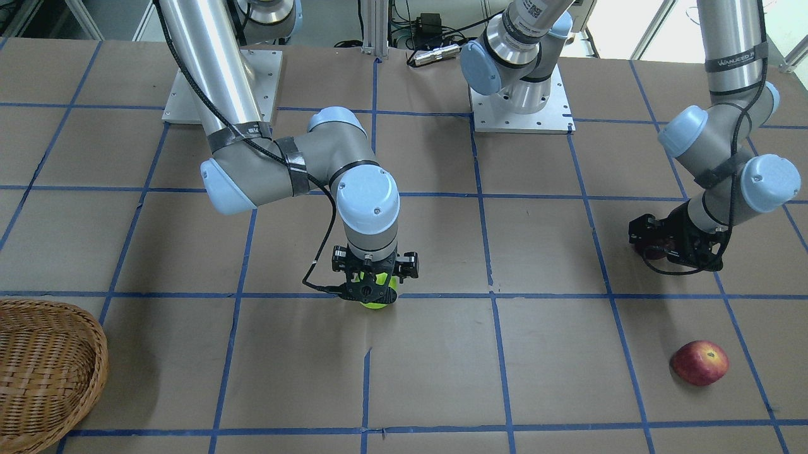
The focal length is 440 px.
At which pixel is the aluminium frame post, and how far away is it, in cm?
(375, 22), 110.8 cm
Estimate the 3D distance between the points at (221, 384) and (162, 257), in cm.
29.0
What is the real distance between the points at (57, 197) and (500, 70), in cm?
96.1
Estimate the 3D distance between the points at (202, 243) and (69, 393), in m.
0.328
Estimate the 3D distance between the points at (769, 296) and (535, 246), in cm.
47.8
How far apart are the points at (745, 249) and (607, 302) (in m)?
0.356
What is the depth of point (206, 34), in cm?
53.7
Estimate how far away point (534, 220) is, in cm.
95.6
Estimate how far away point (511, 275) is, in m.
0.891
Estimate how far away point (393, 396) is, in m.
0.764
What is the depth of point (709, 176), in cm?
66.5
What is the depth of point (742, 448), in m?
0.748
